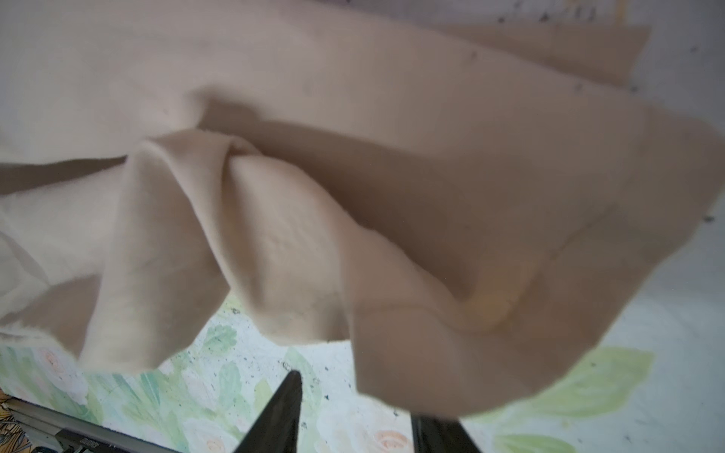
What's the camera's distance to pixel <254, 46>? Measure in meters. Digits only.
0.082
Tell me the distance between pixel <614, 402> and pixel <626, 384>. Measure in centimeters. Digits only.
1.0
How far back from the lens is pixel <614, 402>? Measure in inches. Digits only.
4.4
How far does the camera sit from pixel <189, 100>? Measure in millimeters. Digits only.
92
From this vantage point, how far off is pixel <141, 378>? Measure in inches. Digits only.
10.3
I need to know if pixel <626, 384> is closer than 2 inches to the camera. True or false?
False
